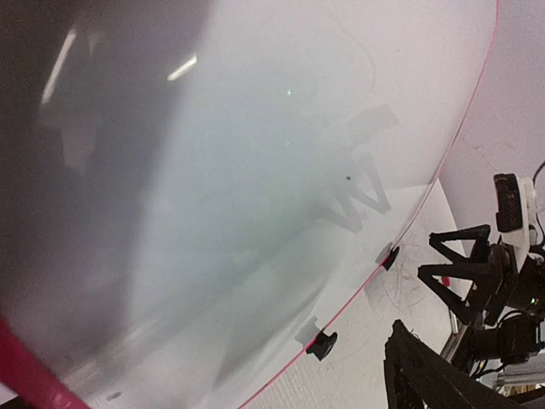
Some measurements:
- quick check: the point at 343,377 or the point at 466,174 closer to cam?
- the point at 343,377
- Could you estimate how far the point at 493,216 is from the camera?
- approx. 19.8 in
- hey which is further back, the point at 339,390 or the point at 374,352
- the point at 374,352
- From where the camera stands, is the point at 343,320 or the point at 316,382 closer?
- the point at 316,382
- What is the direct line distance between the point at 493,216 and the point at 343,377?
- approx. 20.1 in
